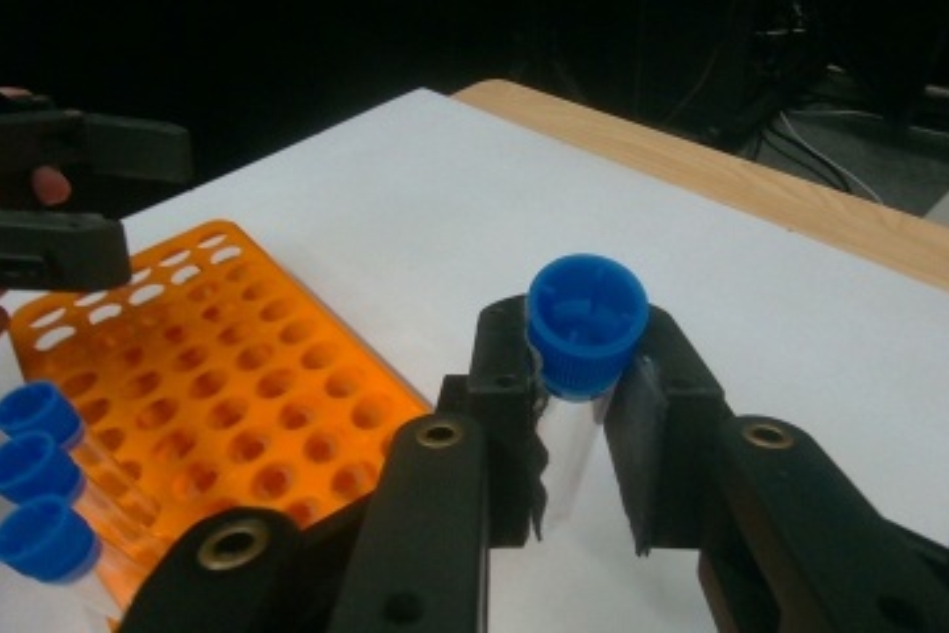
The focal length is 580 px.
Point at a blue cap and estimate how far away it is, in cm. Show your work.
Location: (43, 542)
Opposite edges: (11, 512), (75, 576)
Span in pixels = √((75 − 11)² + (576 − 512)²) = 91 px
True span ≈ 2.1 cm
Distance from the camera = focal length × true span ÷ span in pixels = 580 × 2.1 ÷ 91 = 13.4 cm
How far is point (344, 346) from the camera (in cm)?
26.4
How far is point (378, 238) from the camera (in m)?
0.410
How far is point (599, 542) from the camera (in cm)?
23.7
